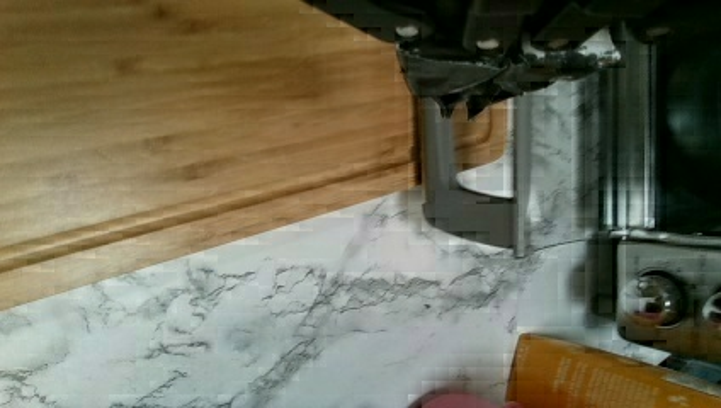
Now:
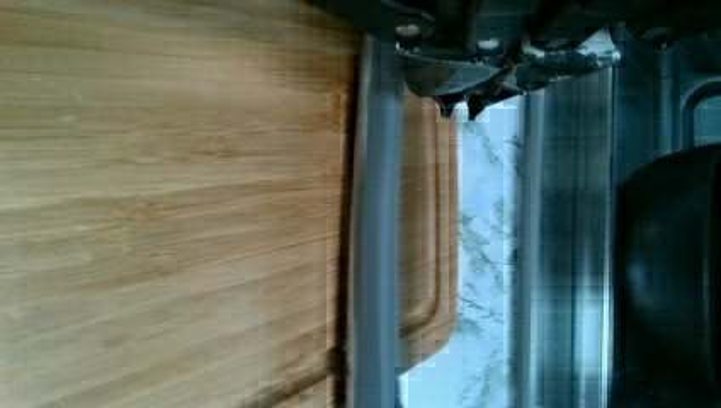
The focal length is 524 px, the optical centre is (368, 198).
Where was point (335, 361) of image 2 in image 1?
[414, 153]
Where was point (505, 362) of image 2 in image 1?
[573, 191]
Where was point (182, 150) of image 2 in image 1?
[315, 30]
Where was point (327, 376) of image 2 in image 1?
[410, 162]
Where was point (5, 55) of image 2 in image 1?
out of view
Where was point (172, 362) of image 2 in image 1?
[321, 139]
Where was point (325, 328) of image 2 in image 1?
[407, 135]
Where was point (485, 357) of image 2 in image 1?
[553, 183]
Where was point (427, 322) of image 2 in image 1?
[484, 141]
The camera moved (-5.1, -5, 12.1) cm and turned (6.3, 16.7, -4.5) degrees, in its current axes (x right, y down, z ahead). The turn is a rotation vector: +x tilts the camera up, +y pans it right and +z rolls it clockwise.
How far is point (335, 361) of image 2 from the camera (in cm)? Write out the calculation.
Same point in image 1: (414, 153)
Lens distortion: small
Corrected for the turn = (414, 153) rotated by (-6.3, -16.7, 4.5) degrees = (261, 209)
Parallax in y = 209 - 361 = -152 px
Pixels from centre = 209 - 198 = 11 px
Depth = (focal length * move down - pixels from centre * move ahead) / parallax = (524 * (-5) - 11 * 12.1) / (-152) = (-2620 - 133.1) / (-152) = -2753.1 / (-152) = 18.1 cm
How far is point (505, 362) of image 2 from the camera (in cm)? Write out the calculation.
Same point in image 1: (573, 191)
Lens distortion: small
Corrected for the turn = (573, 191) rotated by (-6.3, -16.7, 4.5) degrees = (409, 257)
Parallax in y = 257 - 362 = -105 px
Pixels from centre = 257 - 198 = 59 px
Depth = (focal length * move down - pixels from centre * move ahead) / parallax = (524 * (-5) - 59 * 12.1) / (-105) = (-2620 - 713.9) / (-105) = -3333.9 / (-105) = 31.8 cm
